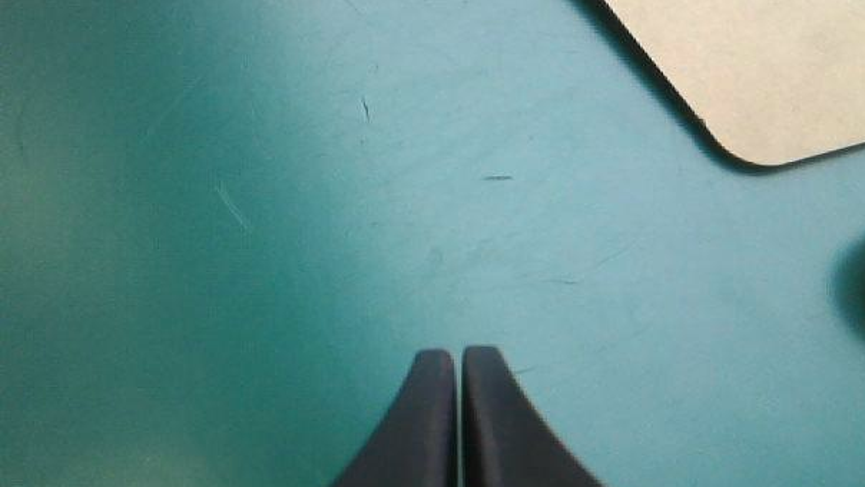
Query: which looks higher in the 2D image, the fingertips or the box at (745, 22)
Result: The box at (745, 22)
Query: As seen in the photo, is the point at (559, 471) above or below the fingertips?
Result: Below
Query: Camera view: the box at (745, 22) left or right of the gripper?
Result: Right
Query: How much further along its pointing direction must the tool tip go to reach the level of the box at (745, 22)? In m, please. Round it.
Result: 0.16 meters
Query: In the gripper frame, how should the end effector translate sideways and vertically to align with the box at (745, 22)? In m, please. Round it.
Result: 0.10 meters right / 0.05 meters up
